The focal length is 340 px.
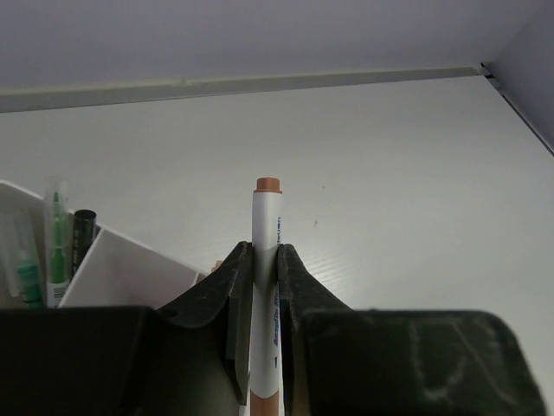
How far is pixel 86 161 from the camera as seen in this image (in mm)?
310

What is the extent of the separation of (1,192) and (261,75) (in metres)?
0.364

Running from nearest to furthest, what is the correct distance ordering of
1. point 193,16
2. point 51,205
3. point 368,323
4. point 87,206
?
point 368,323, point 51,205, point 87,206, point 193,16

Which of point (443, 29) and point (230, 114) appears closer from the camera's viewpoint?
point (230, 114)

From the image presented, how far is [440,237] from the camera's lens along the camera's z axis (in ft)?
1.195

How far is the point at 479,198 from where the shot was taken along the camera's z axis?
0.410 m

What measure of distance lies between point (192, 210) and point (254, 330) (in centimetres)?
19.1

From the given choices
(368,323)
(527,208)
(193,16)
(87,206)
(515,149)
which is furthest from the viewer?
(515,149)

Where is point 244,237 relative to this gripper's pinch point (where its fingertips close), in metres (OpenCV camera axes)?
(-0.026, 0.006, 0.160)

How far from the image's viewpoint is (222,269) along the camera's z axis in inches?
4.33

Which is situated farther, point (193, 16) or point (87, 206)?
point (193, 16)

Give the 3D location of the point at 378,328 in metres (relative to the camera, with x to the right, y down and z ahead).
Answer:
(0.010, 0.011, 0.033)

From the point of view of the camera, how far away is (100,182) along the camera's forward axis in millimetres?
302

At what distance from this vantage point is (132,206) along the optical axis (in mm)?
298

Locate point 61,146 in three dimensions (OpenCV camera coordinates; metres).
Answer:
(-0.202, -0.061, 0.311)

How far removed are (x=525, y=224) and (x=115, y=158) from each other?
0.467m

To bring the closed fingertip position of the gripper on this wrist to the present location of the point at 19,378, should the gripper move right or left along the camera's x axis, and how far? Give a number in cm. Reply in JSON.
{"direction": "left", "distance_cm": 1.8}

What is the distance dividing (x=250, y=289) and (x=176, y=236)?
7.43 inches

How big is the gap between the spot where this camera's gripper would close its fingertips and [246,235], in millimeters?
163

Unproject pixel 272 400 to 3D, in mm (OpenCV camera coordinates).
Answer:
(-3, 78, 139)

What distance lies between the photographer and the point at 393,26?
18.38 inches

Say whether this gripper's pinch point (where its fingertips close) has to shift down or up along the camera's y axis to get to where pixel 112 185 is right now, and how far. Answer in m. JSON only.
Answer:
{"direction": "up", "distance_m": 0.041}

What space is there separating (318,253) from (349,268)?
1.25 inches

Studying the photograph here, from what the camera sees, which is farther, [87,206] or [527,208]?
[527,208]

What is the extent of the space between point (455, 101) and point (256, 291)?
500 mm

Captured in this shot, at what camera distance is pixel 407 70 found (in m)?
0.551

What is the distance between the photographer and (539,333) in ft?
1.095
